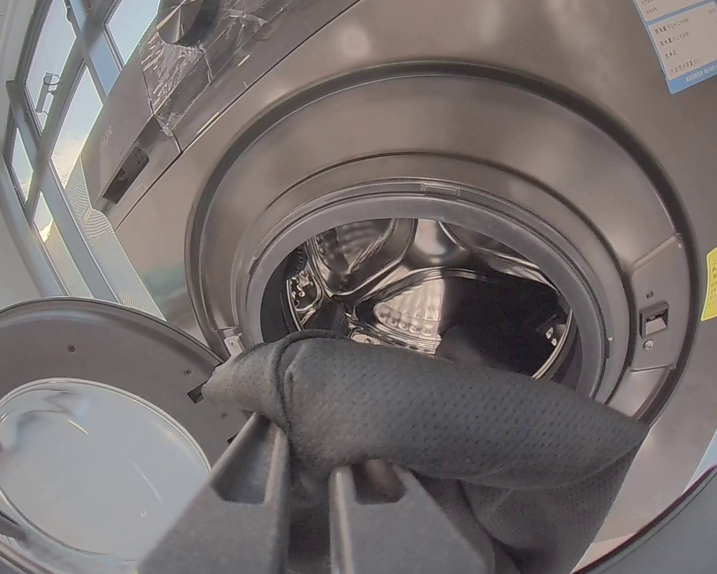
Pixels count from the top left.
[INFO] camera-to-spot at pixel (193, 451) distance: 0.30m
[INFO] the spot at pixel (536, 329) ↔ the spot at pixel (275, 271) distance: 0.45m
[INFO] the spot at pixel (489, 73) observed depth: 0.12m
